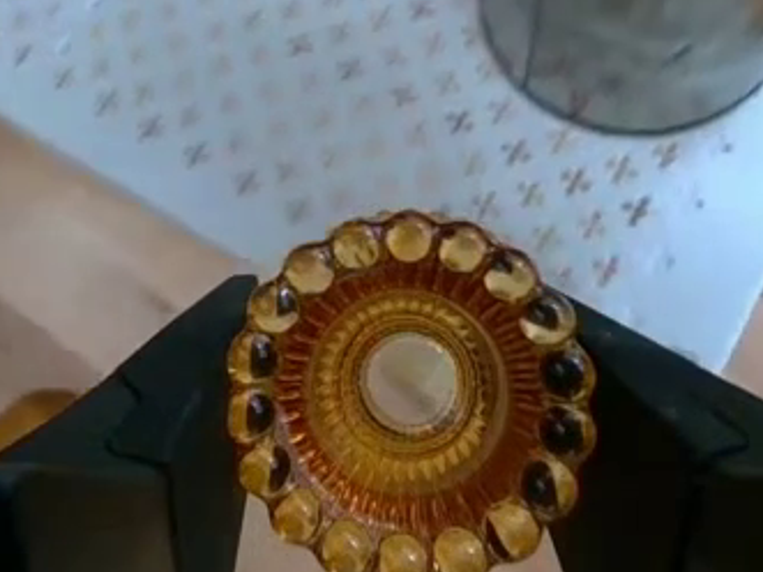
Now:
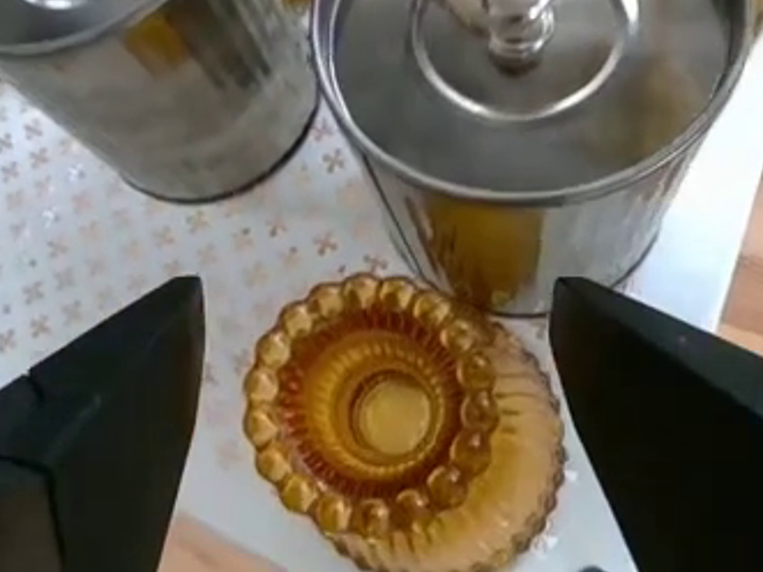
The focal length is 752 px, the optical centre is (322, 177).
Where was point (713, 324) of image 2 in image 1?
out of view
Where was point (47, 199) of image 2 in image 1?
out of view
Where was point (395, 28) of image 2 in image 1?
out of view
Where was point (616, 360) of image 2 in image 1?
on the gripper
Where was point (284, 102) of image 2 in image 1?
out of view
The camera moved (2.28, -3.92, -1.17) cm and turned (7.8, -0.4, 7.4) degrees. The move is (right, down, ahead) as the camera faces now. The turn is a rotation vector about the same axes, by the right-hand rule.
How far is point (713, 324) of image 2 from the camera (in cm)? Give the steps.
Same point in image 1: out of view, so can't triangulate
Depth by eye ≈ 18.5 cm
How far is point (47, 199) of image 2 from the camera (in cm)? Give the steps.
Same point in image 1: out of view, so can't triangulate
Depth by eye ≈ 23.9 cm
